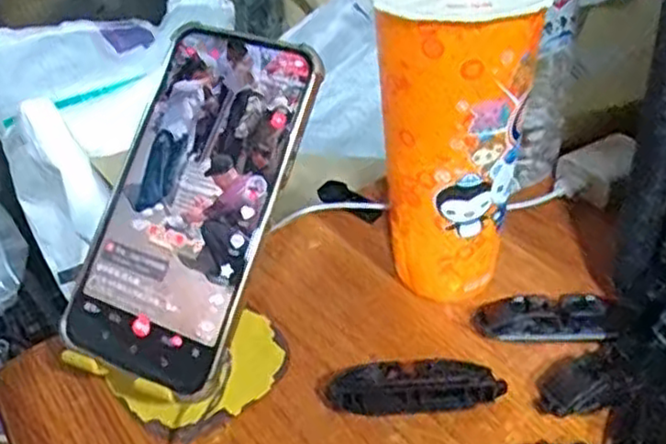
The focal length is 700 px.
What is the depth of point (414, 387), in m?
0.336
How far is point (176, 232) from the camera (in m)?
0.332
